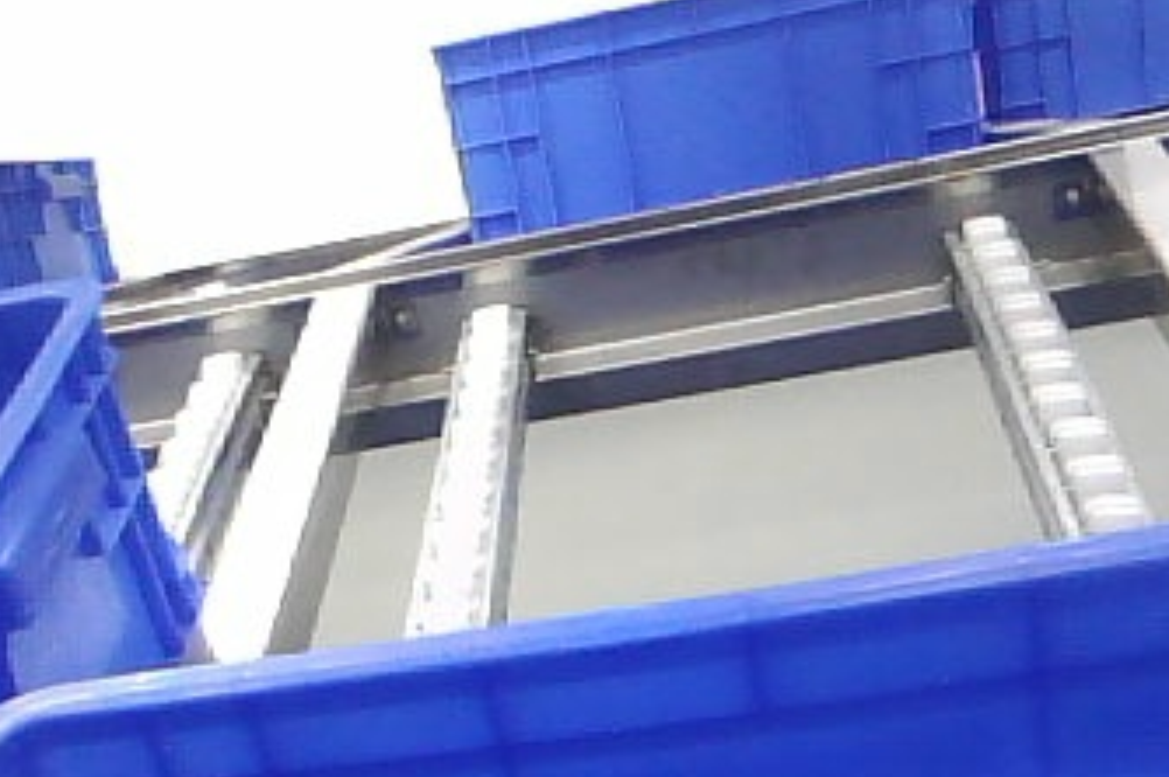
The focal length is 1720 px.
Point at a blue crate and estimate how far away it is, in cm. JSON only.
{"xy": [834, 68], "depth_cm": 141.7}
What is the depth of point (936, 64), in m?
1.408
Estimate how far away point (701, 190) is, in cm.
145.4
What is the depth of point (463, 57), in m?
1.441
